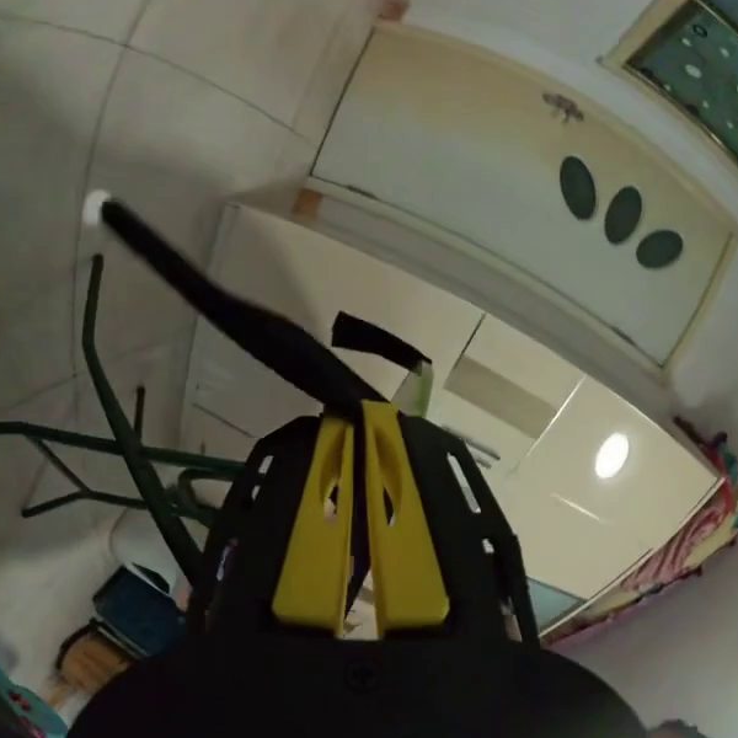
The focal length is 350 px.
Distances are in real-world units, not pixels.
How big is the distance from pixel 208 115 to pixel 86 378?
1.07 metres

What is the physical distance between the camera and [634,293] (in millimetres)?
1760

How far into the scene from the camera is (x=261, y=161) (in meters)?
1.48

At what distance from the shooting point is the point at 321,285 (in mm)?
1429

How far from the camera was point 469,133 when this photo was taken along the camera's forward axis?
1.71m

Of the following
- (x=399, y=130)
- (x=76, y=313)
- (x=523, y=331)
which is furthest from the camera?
(x=399, y=130)

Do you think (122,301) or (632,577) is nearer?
(122,301)

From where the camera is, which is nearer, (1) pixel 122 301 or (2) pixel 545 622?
(1) pixel 122 301

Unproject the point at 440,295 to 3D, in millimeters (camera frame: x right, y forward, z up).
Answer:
(283, 1337, 290)

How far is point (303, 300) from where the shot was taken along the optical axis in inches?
57.93

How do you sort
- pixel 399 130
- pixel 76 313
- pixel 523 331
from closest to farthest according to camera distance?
1. pixel 76 313
2. pixel 523 331
3. pixel 399 130

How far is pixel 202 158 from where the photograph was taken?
1096 millimetres

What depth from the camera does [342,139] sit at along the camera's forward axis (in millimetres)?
1873

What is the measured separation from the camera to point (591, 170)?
1597 millimetres

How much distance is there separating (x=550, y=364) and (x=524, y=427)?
0.31m

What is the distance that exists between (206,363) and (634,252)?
8.320 feet

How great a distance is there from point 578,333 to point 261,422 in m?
1.95

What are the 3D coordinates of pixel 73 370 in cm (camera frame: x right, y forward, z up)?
(-106.8, 97.2, 2.7)

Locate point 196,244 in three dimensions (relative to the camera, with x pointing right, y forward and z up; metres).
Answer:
(-0.746, 1.363, 0.568)

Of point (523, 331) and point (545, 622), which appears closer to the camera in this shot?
point (523, 331)

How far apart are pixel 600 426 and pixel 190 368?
2.08 m

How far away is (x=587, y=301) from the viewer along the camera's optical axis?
1872 millimetres

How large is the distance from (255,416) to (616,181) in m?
2.45
